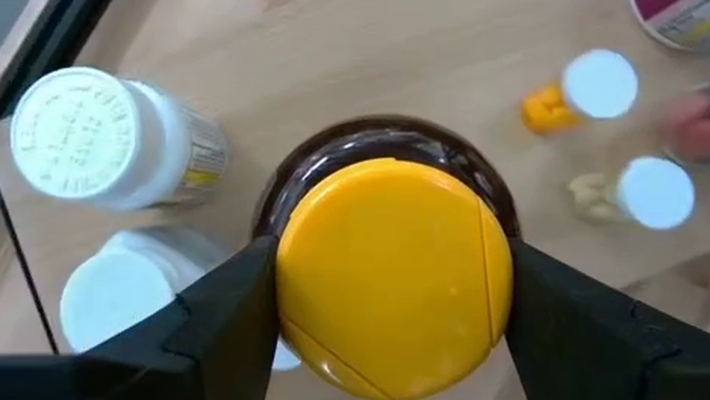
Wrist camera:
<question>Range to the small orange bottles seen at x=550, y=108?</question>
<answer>21.9cm</answer>
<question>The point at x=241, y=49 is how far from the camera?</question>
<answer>24.0cm</answer>
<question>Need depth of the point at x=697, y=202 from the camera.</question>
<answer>24.0cm</answer>
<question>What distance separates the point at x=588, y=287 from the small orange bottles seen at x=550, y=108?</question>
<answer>15.7cm</answer>
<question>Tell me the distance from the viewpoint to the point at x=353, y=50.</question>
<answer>23.9cm</answer>
